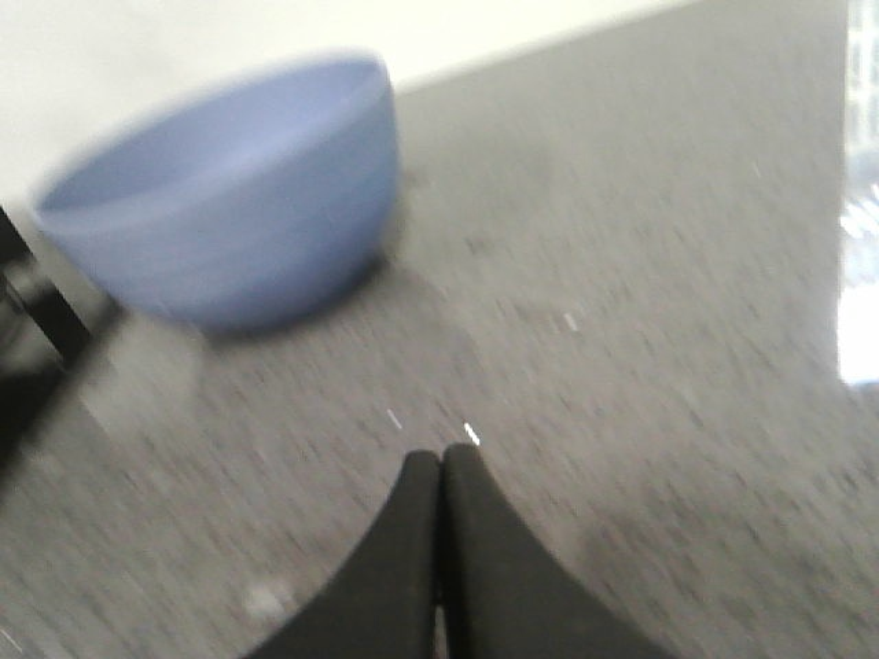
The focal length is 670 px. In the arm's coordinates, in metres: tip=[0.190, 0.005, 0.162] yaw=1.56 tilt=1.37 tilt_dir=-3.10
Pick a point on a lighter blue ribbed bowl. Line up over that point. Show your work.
Lighter blue ribbed bowl: at (235, 205)
Where the gripper would land: (515, 652)
Error right in the image ≈ -0.060 m
Error up in the image ≈ 0.117 m
Image right, in the arm's axes = (cos(yaw), sin(yaw)) = (cos(1.56), sin(1.56)) = (0.011, 1.000)
Image up, in the arm's axes = (-sin(yaw), cos(yaw)) = (-1.000, 0.011)
Move = error right · image right + error up · image up = -0.060 · (0.011, 1.000) + 0.117 · (-1.000, 0.011) = (-0.118, -0.059) m
Goal = tip + move = (0.190, 0.005) + (-0.118, -0.059) = (0.072, -0.054) m
Distance to move = √((-0.118)² + (-0.059)²) = 0.132 m
Lined up already (within 0.02 m)? 0.132 ≥ 0.02, so no
